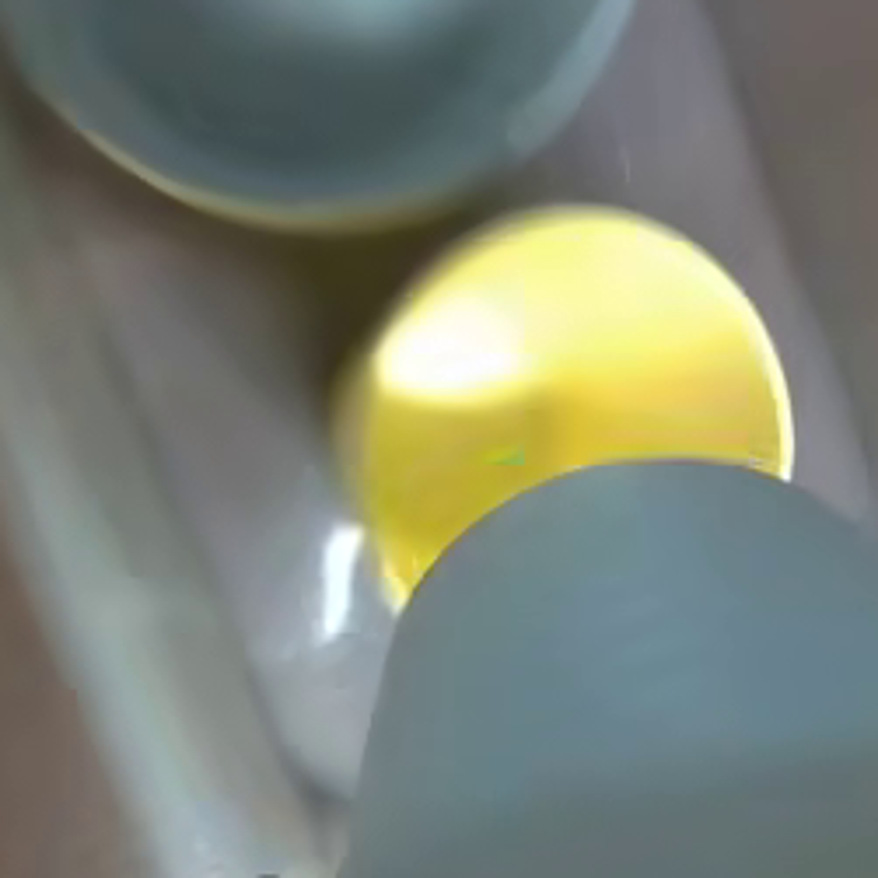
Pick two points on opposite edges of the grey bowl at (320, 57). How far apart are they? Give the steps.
Real span ~ 12.9 cm
Edges: (22, 66), (599, 66)
Span in the image = 599 - 22 = 577 px
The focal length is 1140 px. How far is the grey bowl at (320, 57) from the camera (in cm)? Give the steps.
Depth = focal length * real span / span in the image = 1140 * 12.9 / 577 = 25.5 cm
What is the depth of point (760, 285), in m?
0.268
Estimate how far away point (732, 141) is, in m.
0.263
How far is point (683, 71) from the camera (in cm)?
26.0
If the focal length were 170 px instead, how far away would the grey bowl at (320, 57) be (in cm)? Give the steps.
Depth = focal length * real span / span in the image = 170 * 12.9 / 577 = 3.8 cm
